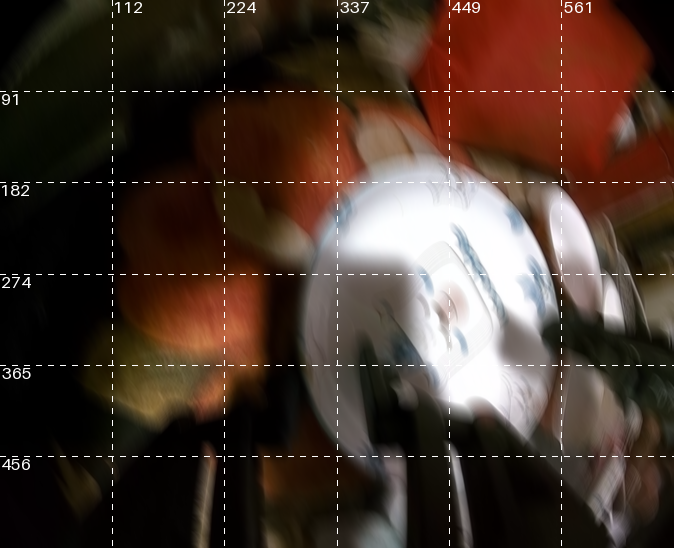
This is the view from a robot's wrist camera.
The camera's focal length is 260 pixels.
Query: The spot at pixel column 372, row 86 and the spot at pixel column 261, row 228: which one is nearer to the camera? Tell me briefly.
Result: Going with the spot at pixel column 261, row 228.
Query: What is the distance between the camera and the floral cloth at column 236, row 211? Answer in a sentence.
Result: The floral cloth at column 236, row 211 sits about 0.142 meters away.
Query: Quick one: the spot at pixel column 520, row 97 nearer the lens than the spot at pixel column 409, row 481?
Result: No
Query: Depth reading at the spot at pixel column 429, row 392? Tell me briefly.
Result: Maybe 0.137 meters.
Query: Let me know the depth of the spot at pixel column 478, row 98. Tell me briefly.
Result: Somewhere near 0.137 meters.
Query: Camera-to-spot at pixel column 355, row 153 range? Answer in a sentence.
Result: That's 0.171 meters.
